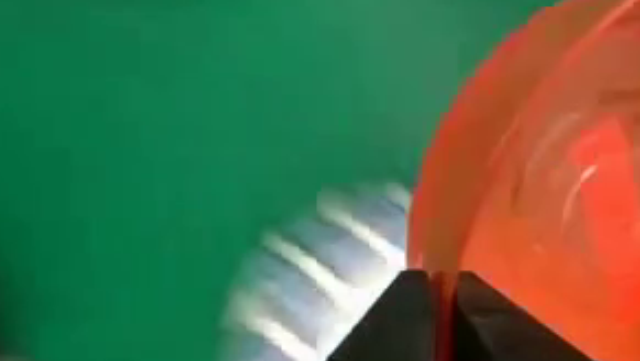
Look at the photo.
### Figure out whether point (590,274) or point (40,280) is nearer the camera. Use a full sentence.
Weighing point (40,280) against point (590,274) for camera distance, the nearer is point (590,274).

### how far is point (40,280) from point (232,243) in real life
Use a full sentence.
Between point (232,243) and point (40,280), the distance is 11.5 cm.

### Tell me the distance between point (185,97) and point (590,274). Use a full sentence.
Measured point to point, point (185,97) and point (590,274) are 24.3 cm apart.

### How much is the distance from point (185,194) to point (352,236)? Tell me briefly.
Straight-line distance, point (185,194) to point (352,236): 9.0 cm.

